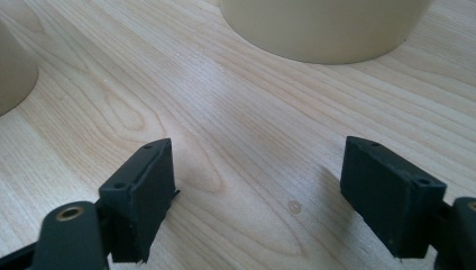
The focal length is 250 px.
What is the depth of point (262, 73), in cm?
13.7
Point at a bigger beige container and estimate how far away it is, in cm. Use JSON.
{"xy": [314, 30], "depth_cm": 12.3}
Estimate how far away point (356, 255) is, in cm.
9.1
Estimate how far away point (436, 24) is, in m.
0.16
